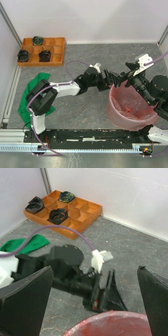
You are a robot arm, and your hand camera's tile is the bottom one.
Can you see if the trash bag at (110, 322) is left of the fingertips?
Nope.
